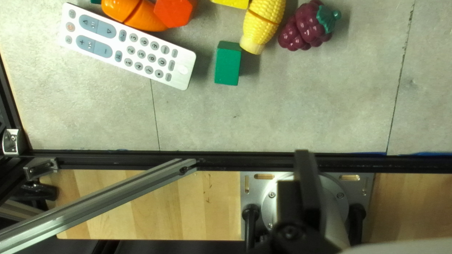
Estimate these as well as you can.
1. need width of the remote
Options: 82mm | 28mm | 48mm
48mm
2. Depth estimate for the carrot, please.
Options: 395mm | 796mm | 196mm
395mm
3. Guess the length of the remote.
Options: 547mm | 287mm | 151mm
151mm
